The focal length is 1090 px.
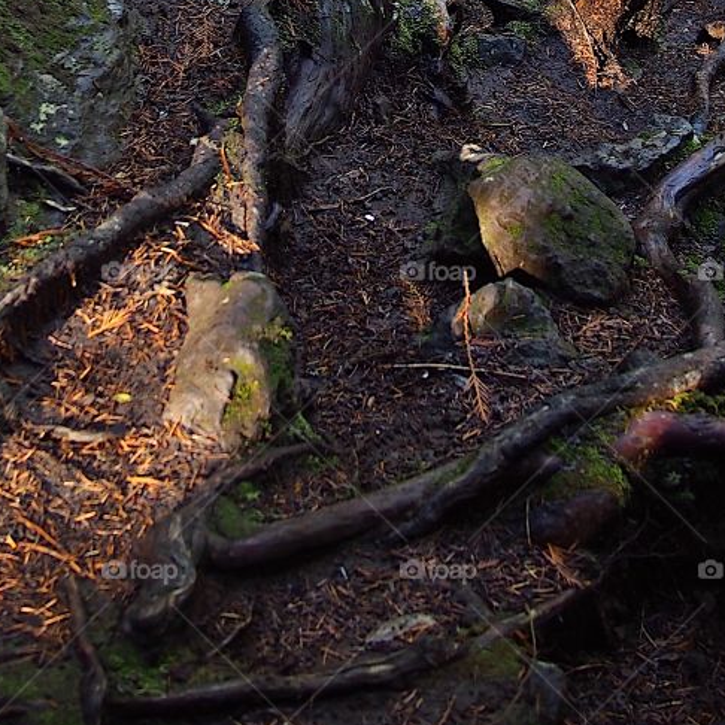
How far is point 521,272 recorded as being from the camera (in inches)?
204

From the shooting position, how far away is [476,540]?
406 centimetres

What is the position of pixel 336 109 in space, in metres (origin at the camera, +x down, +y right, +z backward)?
(-1.45, -0.15, -6.17)

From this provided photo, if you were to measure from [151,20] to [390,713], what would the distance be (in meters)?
4.32

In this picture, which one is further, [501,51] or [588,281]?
[501,51]

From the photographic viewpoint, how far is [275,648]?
3745 mm

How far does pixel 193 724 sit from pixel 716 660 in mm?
1999

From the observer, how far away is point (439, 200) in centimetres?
578

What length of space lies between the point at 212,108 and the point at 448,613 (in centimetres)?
312

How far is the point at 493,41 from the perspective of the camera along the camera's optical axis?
7.23 meters

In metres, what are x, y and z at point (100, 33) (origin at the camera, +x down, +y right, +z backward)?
(-1.79, -1.42, -5.86)

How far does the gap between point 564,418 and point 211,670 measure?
1.59 meters

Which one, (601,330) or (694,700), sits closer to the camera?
(694,700)

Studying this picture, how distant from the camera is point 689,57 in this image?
309 inches

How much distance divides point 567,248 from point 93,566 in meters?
2.62

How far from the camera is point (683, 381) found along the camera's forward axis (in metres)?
4.43

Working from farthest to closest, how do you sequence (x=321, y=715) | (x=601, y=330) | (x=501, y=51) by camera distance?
(x=501, y=51)
(x=601, y=330)
(x=321, y=715)

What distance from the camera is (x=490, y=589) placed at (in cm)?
394

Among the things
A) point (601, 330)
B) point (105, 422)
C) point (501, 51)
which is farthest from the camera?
point (501, 51)

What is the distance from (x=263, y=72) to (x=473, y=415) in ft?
7.91

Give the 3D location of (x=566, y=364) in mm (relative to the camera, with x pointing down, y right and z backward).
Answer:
(6, 886, -4749)

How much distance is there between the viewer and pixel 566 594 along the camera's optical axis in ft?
12.9

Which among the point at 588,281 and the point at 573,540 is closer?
the point at 573,540
